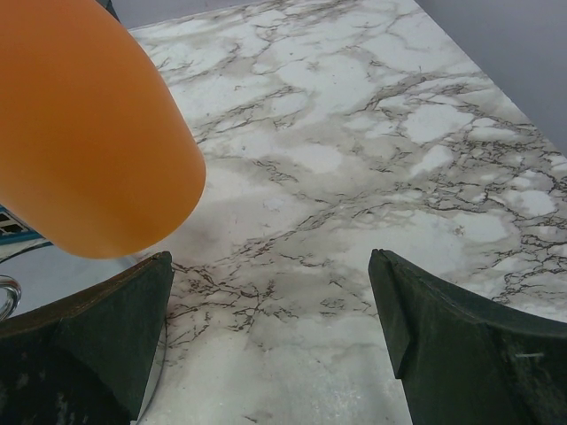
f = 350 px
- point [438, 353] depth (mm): 89
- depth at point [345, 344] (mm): 194
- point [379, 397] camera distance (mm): 177
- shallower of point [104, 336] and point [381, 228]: point [104, 336]
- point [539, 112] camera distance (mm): 304
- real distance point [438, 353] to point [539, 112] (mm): 311
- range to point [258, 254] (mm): 231
